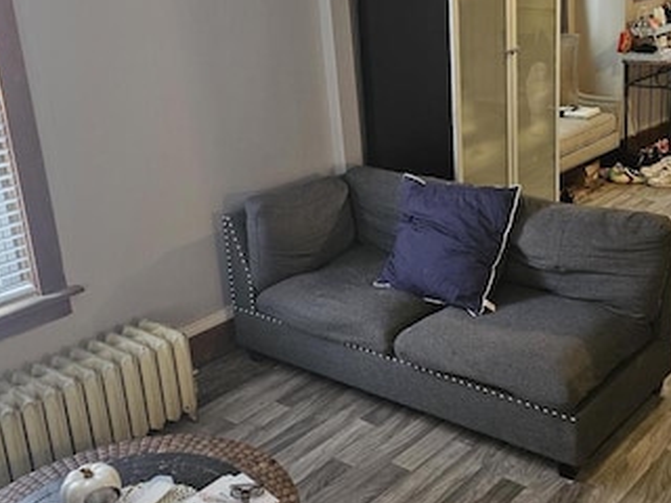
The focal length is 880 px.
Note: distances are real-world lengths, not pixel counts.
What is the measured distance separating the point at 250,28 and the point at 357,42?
65 cm

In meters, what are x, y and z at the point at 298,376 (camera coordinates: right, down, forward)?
(-0.15, 0.52, 3.79)

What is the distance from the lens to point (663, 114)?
6670mm

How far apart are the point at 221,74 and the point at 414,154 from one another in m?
1.10

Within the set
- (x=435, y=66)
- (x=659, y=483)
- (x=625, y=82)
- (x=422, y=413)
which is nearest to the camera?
(x=659, y=483)

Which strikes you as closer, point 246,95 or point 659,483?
point 659,483

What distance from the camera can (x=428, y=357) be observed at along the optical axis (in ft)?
10.2

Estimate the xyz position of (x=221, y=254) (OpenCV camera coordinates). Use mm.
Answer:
(-487, 10, 3912)

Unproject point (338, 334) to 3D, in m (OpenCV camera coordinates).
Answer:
(0.02, 0.32, 3.42)

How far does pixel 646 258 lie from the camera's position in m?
2.99

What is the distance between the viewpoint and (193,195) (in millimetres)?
3744

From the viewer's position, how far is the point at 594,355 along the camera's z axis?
2843 mm

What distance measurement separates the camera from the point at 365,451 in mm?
3197

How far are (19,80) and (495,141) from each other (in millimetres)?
2461

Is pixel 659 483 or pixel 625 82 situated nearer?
pixel 659 483

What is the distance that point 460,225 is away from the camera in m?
3.35

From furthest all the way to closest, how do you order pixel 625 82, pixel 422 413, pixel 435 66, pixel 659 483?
pixel 625 82 > pixel 435 66 > pixel 422 413 > pixel 659 483

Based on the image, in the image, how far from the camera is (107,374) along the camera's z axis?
10.5 feet

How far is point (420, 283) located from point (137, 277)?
1.14 m

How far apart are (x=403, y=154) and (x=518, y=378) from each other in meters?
1.79

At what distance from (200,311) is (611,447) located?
183 centimetres

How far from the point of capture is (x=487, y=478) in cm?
296

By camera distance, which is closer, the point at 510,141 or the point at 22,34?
the point at 22,34
